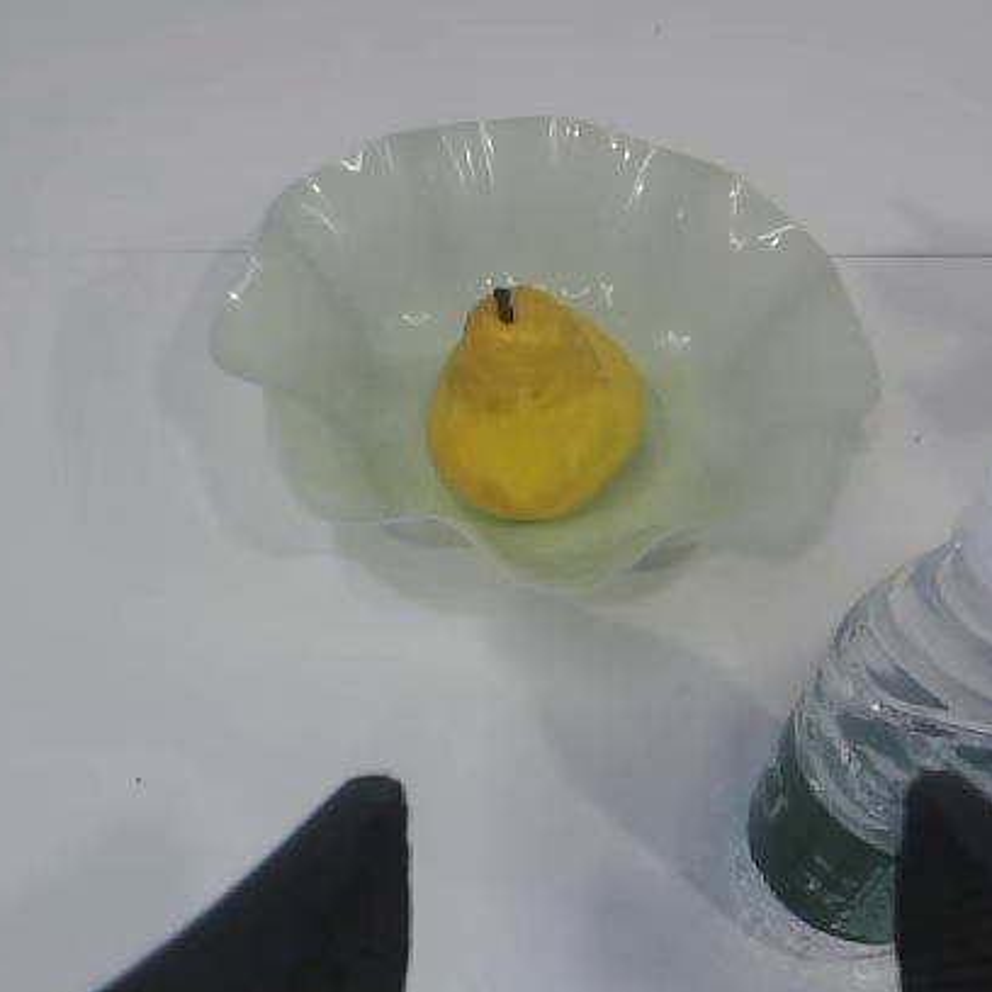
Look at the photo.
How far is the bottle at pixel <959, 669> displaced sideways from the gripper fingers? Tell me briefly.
From here, 6.2 cm to the right.
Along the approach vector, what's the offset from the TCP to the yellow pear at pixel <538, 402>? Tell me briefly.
I'd say 25.9 cm.
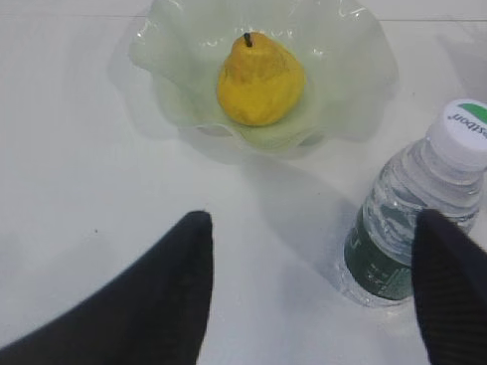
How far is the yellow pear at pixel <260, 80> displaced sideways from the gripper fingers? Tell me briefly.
From here, 3.8 cm to the left.
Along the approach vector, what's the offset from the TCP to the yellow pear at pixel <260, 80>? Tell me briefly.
I'd say 26.0 cm.
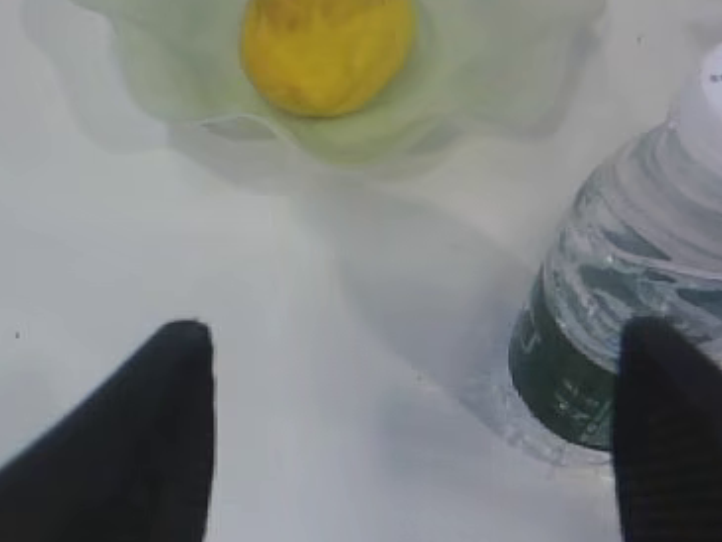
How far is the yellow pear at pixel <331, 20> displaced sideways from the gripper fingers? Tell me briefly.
From here, 2.9 cm to the left.
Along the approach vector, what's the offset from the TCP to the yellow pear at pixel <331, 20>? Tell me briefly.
I'd say 26.1 cm.
